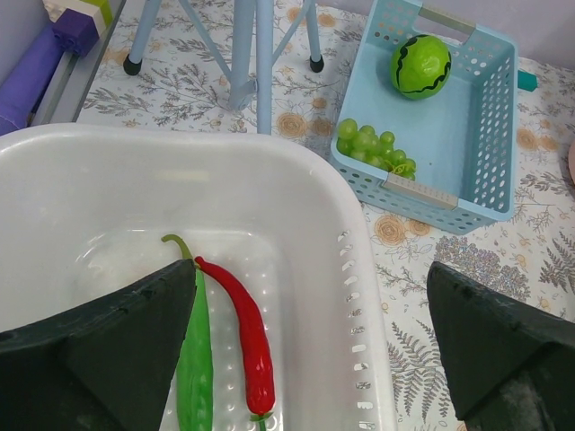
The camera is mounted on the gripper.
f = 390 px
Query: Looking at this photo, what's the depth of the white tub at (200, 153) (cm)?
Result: 31.5 centimetres
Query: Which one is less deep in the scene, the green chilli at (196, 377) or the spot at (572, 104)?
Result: The green chilli at (196, 377)
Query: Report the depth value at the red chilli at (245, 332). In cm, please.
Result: 36.1 centimetres
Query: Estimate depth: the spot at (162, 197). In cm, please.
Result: 36.0 centimetres
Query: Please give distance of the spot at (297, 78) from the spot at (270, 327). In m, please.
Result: 0.335 metres
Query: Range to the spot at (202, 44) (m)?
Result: 0.530 metres
